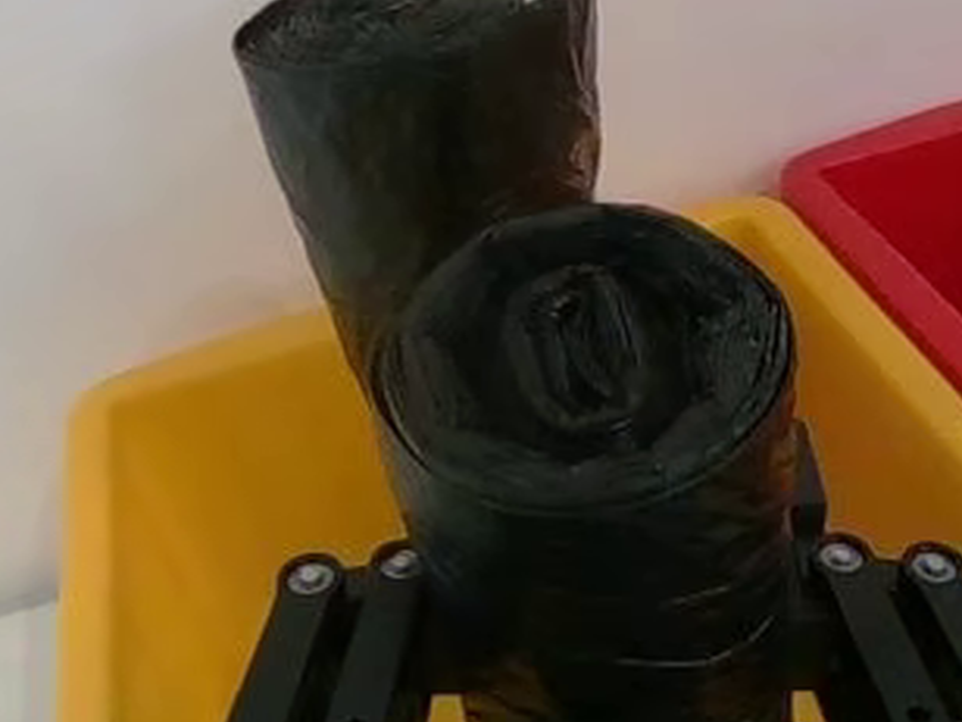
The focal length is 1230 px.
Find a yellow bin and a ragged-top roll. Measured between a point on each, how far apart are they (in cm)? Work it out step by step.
Yellow bin: pixel (223, 457), depth ≈ 29.5 cm
Ragged-top roll: pixel (426, 98), depth ≈ 19.1 cm
Offset across the image ≈ 9.0 cm
Depth offset = 29.5 − 19.1 = 10.4 cm
Distance = √(offset across the image² + depth offset²) = √(9.0² + 10.4²) = 13.8 cm
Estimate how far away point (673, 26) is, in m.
0.313
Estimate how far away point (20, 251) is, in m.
0.281
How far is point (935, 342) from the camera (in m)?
0.269
